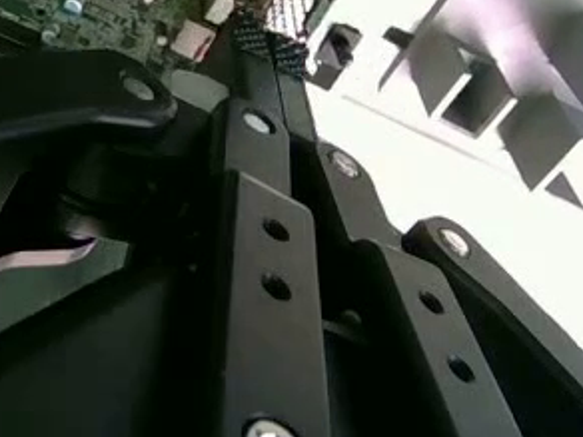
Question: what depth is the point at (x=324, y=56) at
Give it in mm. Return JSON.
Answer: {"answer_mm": 211}

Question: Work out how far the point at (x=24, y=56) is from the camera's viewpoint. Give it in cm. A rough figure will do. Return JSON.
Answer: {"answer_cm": 10}

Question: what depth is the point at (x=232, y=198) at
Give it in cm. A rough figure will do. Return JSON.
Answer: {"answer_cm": 10}

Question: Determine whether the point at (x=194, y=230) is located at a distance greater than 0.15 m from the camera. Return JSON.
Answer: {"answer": false}

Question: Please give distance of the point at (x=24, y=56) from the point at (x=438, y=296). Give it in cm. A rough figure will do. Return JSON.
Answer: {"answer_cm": 6}

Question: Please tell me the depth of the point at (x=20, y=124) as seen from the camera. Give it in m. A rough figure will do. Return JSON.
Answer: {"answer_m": 0.09}

